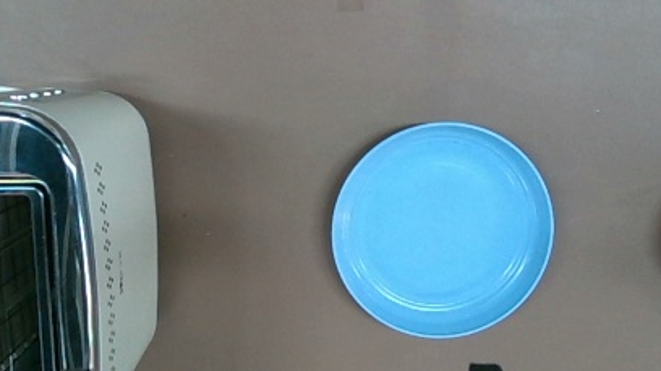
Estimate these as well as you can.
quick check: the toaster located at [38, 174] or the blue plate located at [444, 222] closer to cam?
The toaster
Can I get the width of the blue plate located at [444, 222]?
7.8 inches
